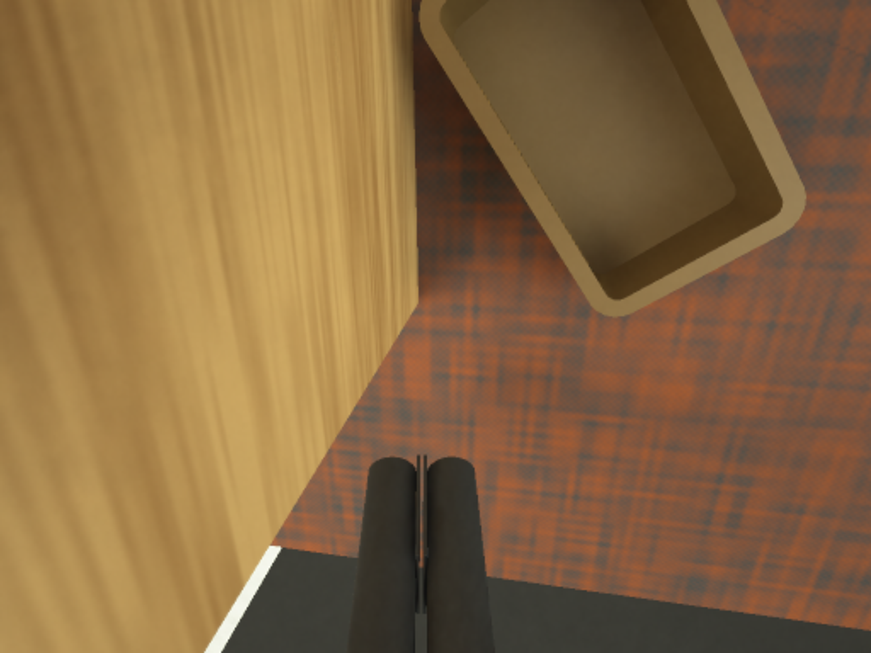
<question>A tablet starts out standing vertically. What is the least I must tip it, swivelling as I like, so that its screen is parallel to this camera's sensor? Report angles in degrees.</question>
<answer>66°</answer>
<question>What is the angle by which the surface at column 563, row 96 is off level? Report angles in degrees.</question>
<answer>0°</answer>
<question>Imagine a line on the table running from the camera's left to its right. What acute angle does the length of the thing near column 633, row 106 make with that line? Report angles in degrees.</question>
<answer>55°</answer>
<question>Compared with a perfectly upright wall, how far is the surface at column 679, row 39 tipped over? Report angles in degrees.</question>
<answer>0°</answer>
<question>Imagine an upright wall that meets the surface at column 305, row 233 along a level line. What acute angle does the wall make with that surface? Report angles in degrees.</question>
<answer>0°</answer>
